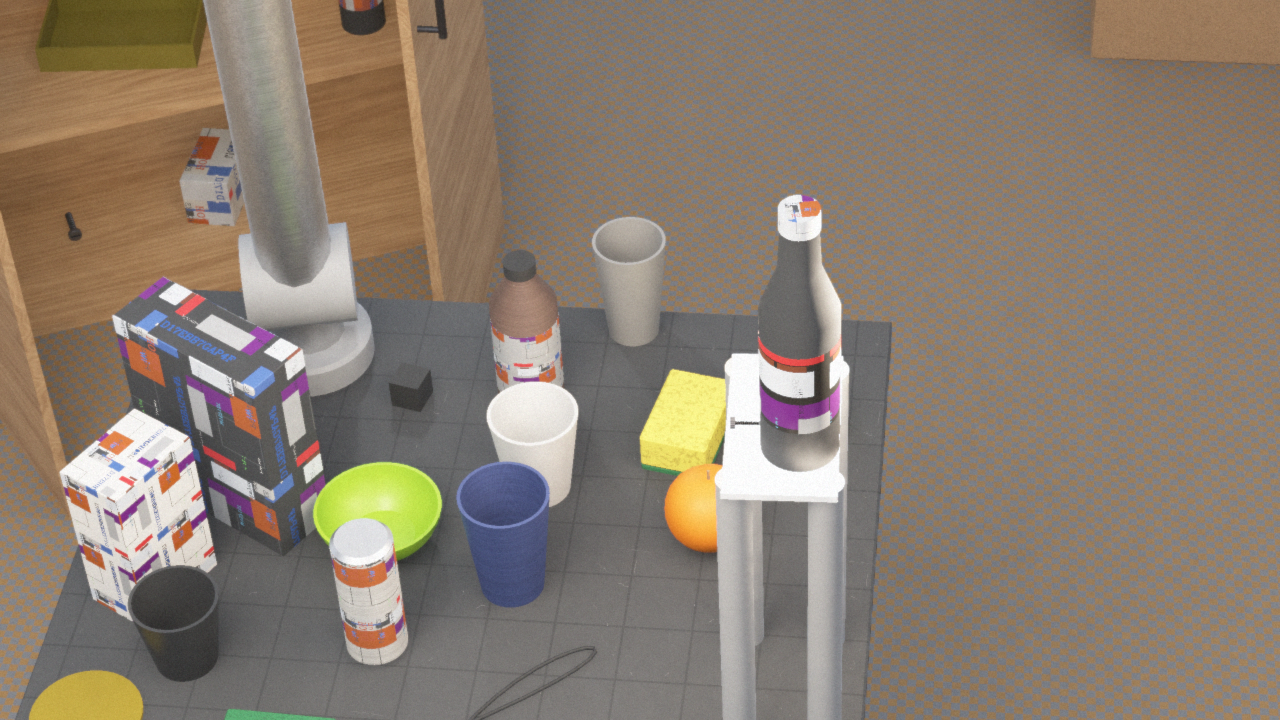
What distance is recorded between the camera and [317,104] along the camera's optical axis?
4.00m

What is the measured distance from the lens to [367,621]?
7.492 ft

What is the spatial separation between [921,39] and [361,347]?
1.79m

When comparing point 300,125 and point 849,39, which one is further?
point 849,39

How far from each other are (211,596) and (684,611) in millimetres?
406

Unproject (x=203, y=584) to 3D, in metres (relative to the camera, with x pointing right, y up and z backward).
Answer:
(-0.372, -0.191, -2.317)

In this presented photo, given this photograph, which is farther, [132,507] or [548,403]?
[548,403]

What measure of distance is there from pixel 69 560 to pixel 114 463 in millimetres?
1183

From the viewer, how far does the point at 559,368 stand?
8.309ft

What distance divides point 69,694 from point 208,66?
4.851ft

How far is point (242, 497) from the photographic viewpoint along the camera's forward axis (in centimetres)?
240.8

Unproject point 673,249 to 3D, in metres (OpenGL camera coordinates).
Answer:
(0.047, 0.155, -3.822)

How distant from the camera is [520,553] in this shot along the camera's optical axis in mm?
2315

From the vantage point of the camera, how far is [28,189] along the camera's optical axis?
3.93m

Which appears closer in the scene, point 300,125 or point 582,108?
point 300,125

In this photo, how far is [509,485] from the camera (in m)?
2.35

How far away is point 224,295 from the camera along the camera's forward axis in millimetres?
2688
